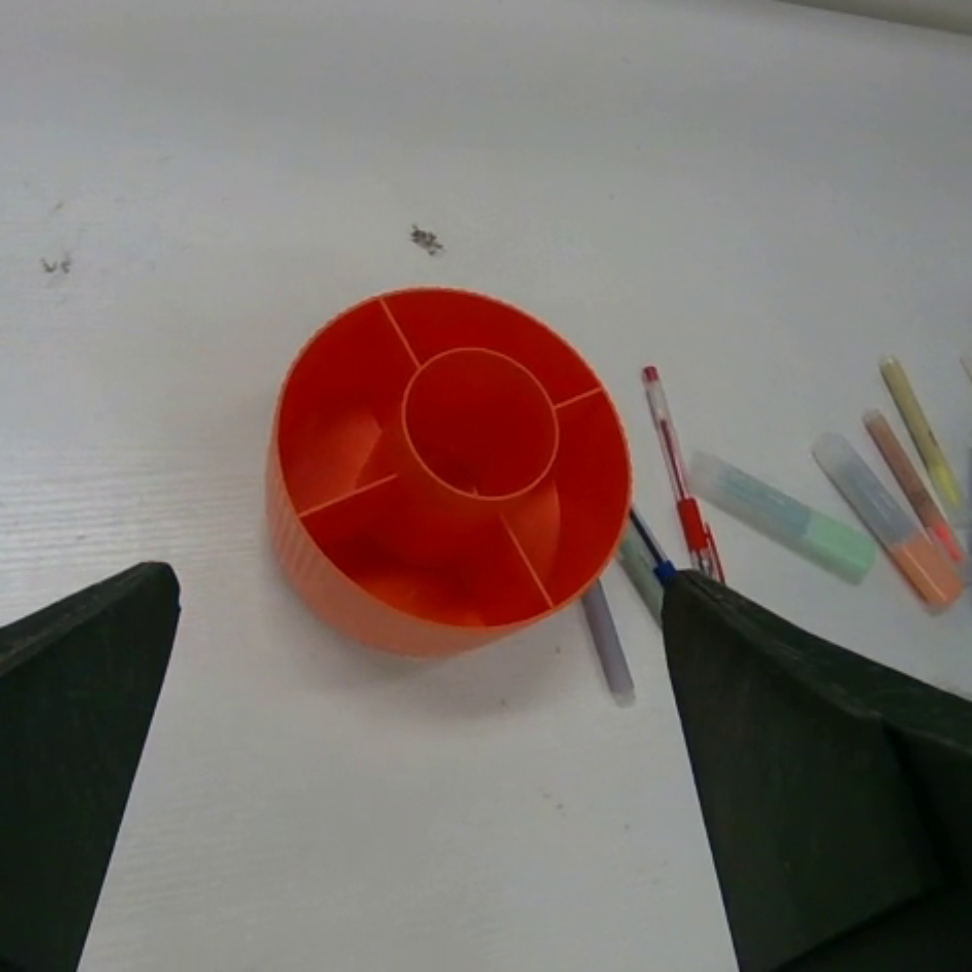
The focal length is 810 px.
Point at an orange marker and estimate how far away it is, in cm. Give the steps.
Pixel: (927, 509)
Opposite edges: (868, 412), (958, 562)
Apparent size = √((958 - 868)² + (562 - 412)²) = 175 px
Real size ≈ 10.7 cm
Distance from the camera = focal length · real size / apparent size = 810 · 10.7 / 175 = 49.5 cm
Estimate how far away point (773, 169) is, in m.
0.578
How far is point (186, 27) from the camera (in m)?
0.474
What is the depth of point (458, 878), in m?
0.351
